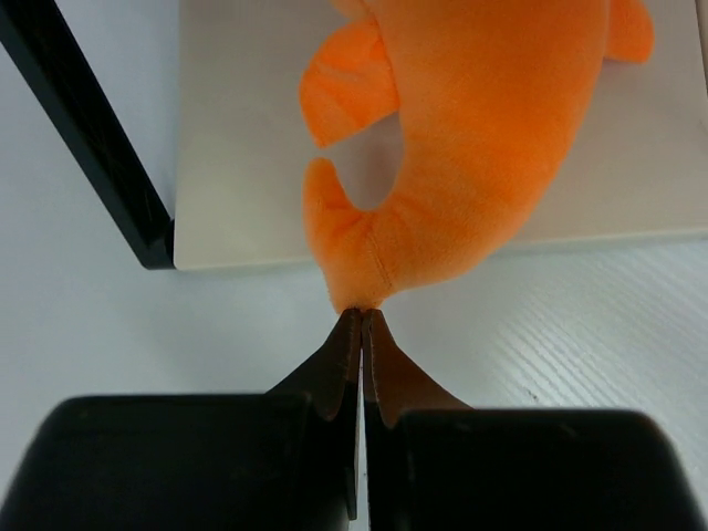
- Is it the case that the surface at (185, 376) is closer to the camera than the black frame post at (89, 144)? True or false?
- false
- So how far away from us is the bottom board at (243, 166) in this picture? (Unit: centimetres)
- 20.6 centimeters
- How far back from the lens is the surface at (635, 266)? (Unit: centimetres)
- 18.0 centimeters
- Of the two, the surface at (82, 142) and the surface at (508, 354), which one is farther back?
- the surface at (508, 354)
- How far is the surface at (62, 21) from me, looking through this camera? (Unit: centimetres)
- 14.2 centimeters
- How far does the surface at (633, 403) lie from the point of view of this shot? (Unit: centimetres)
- 17.6 centimeters
